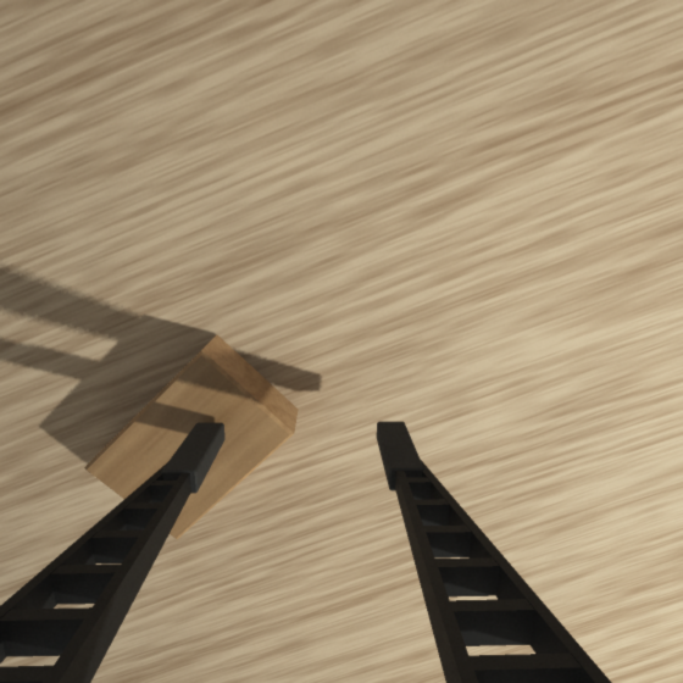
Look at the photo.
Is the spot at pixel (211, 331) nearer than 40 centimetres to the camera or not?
Yes

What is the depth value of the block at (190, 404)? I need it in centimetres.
It's roughly 16.0 centimetres from the lens.

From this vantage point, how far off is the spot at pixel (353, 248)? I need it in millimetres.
The camera is 171 millimetres from the spot at pixel (353, 248).

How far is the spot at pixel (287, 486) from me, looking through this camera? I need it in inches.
Estimated at 7.8 inches.

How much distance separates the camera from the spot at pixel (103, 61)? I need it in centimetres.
About 15.2 centimetres from the camera.

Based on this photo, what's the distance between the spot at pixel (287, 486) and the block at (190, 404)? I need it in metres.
Roughly 0.065 metres.

